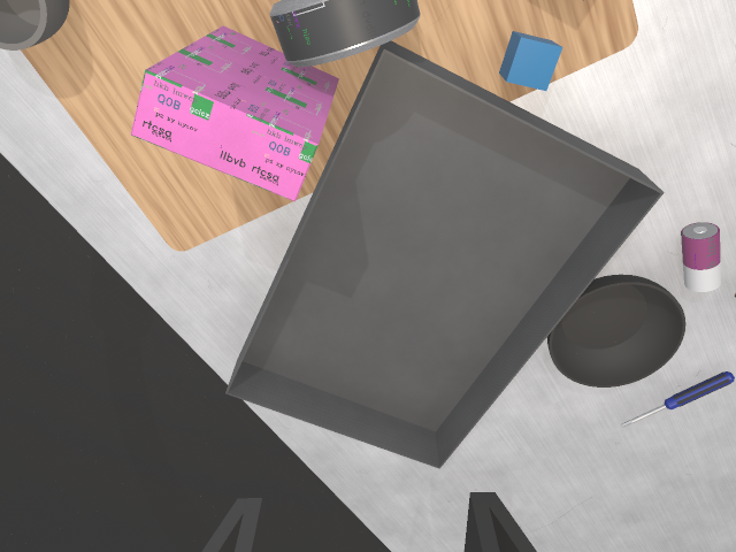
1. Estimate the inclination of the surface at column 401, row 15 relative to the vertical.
41°
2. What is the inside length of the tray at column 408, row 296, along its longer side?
0.310 m
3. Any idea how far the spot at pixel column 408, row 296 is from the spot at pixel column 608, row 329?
0.179 m
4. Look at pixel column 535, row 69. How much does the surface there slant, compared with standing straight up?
90°
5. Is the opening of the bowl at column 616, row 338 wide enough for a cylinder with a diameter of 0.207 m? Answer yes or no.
no
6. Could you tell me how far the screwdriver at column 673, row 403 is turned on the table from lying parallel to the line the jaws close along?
37°
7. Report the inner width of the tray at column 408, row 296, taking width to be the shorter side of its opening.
0.210 m
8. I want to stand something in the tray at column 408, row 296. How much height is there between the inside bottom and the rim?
0.044 m
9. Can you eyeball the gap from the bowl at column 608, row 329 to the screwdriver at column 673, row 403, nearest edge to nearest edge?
0.074 m
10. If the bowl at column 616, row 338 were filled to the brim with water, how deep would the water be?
0.030 m
